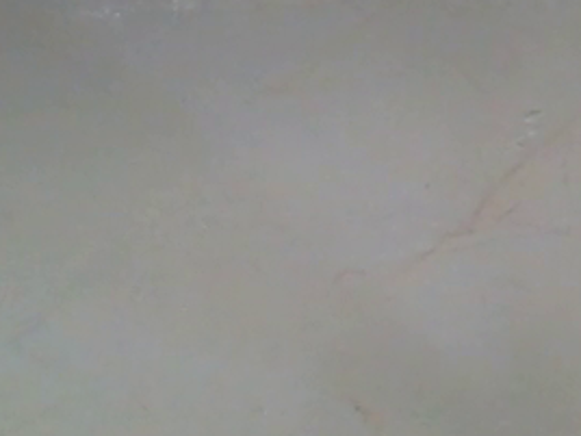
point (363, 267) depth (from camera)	4.1 in
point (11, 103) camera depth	4.6 in
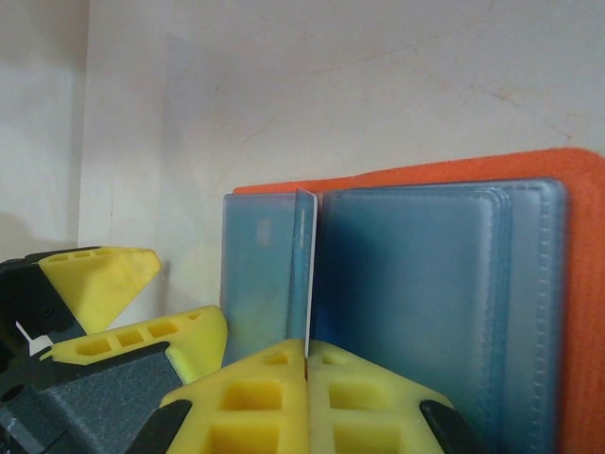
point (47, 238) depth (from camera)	21.7 in
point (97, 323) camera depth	8.7 in
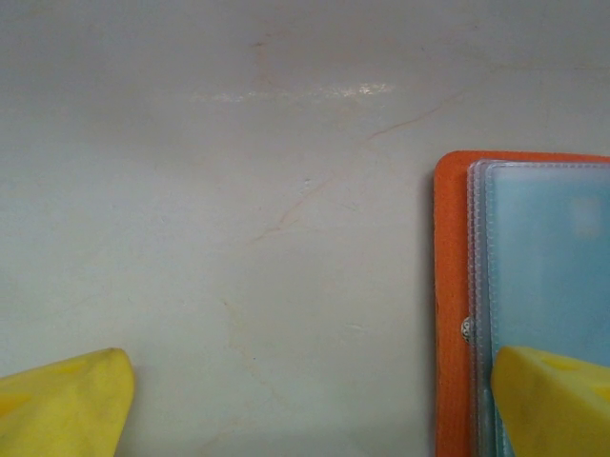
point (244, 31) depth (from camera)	4.6 in
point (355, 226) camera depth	4.4 in
